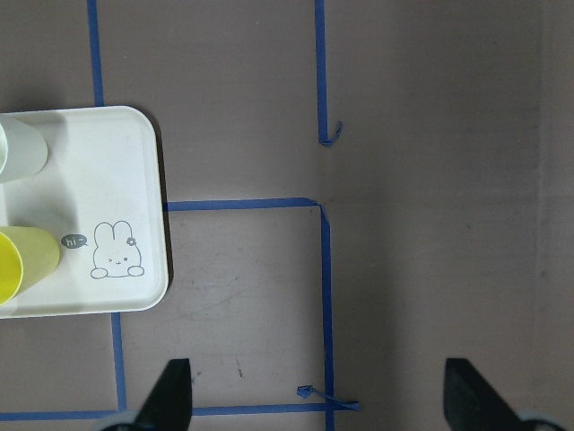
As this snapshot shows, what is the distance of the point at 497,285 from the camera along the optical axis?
0.471m

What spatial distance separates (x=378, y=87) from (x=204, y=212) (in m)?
0.233

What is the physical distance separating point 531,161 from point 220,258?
360mm

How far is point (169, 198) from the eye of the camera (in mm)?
458

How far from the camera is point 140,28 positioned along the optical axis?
43.9 centimetres

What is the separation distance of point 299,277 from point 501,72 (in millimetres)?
313

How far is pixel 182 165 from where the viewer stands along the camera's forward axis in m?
0.455

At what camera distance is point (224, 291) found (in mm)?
470

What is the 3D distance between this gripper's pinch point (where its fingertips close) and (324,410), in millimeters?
367

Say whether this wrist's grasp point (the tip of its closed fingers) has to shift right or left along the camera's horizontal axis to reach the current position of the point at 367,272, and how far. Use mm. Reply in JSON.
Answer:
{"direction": "right", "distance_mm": 75}

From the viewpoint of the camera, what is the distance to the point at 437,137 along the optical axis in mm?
454

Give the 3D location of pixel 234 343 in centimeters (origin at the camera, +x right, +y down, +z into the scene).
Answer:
(-6.3, 14.4, 47.6)

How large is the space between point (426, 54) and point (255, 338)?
0.365 m

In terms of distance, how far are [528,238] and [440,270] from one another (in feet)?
0.343

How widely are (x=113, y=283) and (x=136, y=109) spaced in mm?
194

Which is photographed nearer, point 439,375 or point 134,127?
point 134,127

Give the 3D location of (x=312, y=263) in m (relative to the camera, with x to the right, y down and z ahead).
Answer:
(0.026, 0.052, 0.467)

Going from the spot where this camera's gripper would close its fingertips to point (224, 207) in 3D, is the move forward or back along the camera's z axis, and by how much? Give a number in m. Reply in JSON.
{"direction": "forward", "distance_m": 0.300}

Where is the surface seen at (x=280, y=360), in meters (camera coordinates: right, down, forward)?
(-0.010, 0.165, 0.479)

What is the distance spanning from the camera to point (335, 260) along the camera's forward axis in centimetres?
46.7

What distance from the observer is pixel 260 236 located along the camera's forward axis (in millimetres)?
464

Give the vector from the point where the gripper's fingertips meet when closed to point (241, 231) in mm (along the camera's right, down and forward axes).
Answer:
(-65, -42, 303)

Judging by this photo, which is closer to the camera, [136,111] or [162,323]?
[136,111]

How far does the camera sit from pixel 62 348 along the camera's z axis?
0.475 metres
